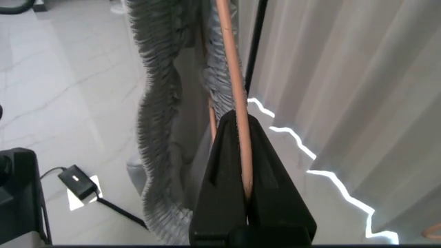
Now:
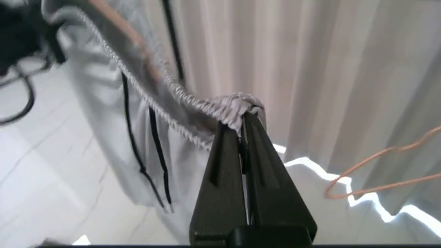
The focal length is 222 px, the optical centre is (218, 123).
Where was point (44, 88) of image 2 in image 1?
[101, 30]
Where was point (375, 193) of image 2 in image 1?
[397, 233]
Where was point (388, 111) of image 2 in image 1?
out of view
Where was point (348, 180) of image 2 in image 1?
[371, 210]
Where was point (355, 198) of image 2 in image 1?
[373, 231]
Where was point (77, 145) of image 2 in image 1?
[118, 91]
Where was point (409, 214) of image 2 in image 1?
out of view
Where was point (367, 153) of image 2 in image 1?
[406, 190]
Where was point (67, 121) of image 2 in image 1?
[115, 67]
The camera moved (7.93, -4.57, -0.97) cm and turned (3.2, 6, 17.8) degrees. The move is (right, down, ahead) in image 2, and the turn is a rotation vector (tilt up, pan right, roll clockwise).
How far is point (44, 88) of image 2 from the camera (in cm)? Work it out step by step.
Match in image 1: (101, 30)
Lens distortion: small
With the camera's turn undone = (101, 30) rotated by (-3.2, -6, -17.8) degrees = (49, 84)
Shift in x = 49 - 44 = 5 px, too small to triangulate
Estimated depth ≈ 236.7 cm
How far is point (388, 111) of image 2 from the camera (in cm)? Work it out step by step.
Match in image 1: out of view, so can't triangulate
Estimated depth ≈ 92.5 cm
